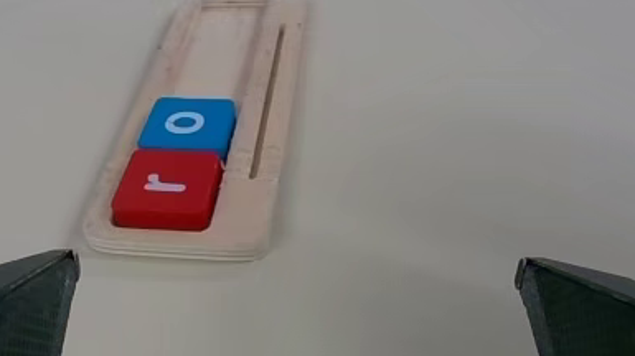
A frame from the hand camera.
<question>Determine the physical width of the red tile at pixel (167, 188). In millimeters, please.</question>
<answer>34 millimeters or so.</answer>
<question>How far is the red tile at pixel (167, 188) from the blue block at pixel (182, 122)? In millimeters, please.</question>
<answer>About 39 millimeters.</answer>
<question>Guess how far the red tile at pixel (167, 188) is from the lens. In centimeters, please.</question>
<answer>That's 22.1 centimeters.</answer>
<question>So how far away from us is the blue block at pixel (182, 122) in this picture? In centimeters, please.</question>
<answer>Around 24.9 centimeters.</answer>
